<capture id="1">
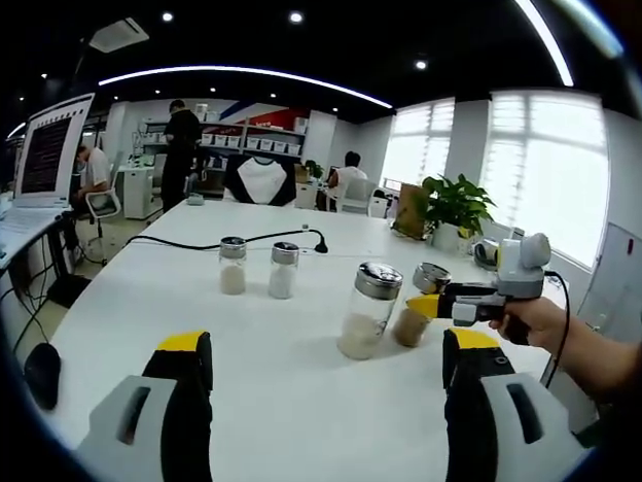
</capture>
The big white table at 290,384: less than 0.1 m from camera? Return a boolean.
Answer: false
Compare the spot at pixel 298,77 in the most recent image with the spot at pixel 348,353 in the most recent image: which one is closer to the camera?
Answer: spot at pixel 348,353 in the most recent image
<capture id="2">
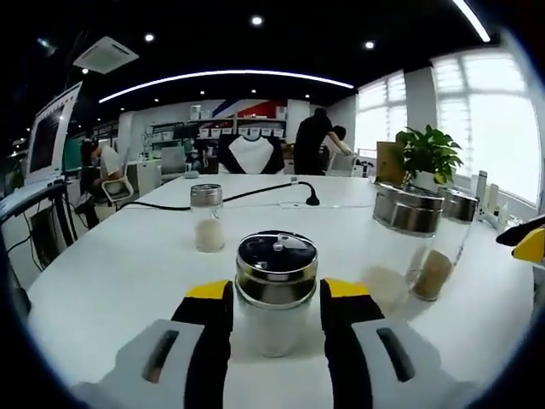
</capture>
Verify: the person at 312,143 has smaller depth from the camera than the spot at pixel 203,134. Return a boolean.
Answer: true
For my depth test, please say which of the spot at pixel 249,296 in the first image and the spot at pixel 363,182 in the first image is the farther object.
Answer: spot at pixel 363,182 in the first image
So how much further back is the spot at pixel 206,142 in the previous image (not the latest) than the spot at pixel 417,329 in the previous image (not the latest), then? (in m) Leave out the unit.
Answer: 3.8
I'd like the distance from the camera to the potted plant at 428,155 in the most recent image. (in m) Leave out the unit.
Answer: 0.6
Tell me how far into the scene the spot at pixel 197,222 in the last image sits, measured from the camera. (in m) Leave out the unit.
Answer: 0.2
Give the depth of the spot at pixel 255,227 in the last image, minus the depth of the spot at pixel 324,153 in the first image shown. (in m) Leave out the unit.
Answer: -4.6
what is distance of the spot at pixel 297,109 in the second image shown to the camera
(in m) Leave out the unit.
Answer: 4.7
